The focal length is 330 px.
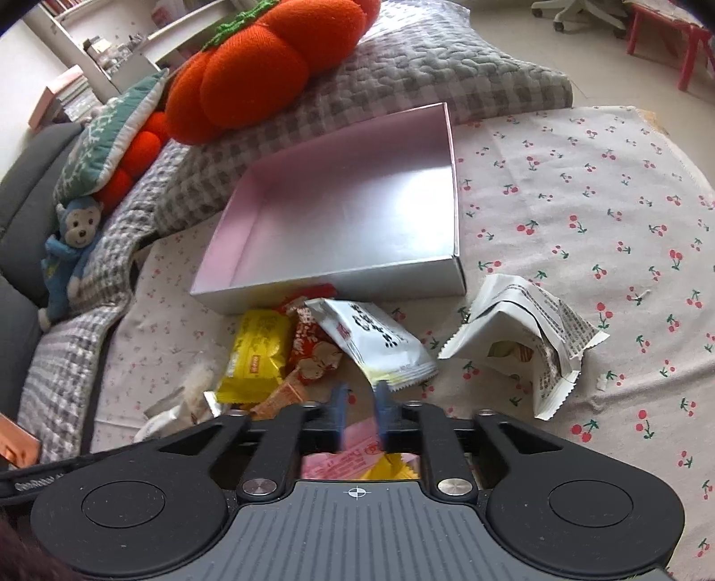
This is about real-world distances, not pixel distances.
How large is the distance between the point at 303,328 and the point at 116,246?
0.48 metres

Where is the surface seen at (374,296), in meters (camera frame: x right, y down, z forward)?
(0.012, -0.009, 0.248)

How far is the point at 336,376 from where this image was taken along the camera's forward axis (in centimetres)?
24.1

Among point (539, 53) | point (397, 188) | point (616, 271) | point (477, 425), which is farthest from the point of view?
point (539, 53)

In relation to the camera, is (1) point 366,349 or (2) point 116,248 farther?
(2) point 116,248

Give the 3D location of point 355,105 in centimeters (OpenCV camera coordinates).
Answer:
(-0.4, -23.5, 33.6)

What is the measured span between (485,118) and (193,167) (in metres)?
0.41

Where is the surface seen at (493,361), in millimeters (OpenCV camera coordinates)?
(77, 30, 179)

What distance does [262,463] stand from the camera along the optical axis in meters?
0.06

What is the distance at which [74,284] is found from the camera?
53.0 cm

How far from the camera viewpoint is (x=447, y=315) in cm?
22.8

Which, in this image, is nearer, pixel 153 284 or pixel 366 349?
pixel 366 349

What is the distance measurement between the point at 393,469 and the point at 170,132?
514 mm

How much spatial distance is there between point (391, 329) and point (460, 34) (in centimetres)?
41.7

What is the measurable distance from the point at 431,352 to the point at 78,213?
0.75 meters

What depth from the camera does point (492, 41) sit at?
41.16 inches

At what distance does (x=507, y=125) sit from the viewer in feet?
0.95

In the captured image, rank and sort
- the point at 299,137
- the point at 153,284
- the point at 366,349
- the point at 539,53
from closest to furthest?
1. the point at 366,349
2. the point at 299,137
3. the point at 153,284
4. the point at 539,53

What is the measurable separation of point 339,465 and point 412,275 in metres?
0.13

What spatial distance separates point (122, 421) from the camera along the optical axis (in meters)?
0.35

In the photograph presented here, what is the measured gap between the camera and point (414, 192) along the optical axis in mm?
298

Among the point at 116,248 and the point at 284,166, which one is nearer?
the point at 284,166

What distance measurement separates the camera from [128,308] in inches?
17.72
